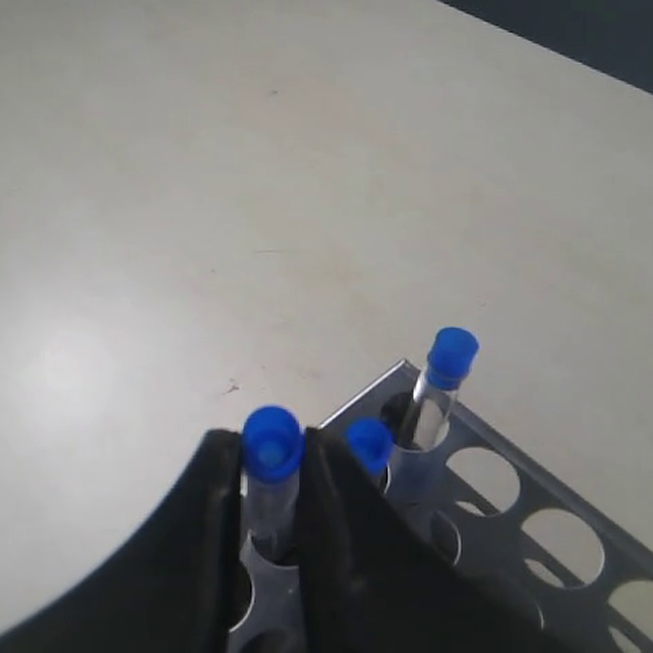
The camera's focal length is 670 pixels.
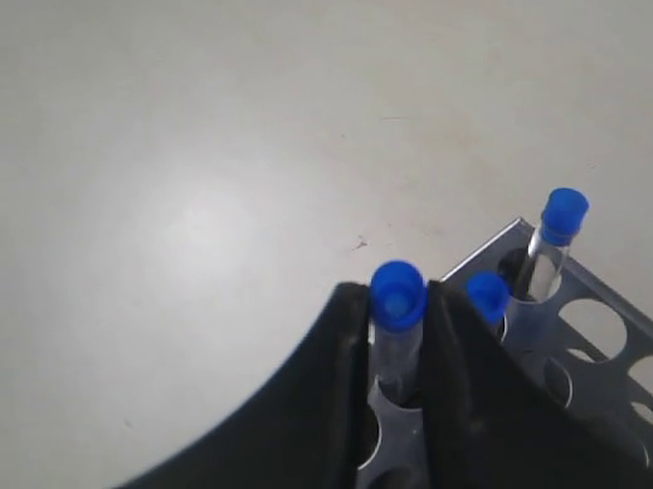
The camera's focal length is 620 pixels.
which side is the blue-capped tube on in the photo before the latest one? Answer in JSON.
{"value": "right"}
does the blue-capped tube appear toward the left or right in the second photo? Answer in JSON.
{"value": "right"}
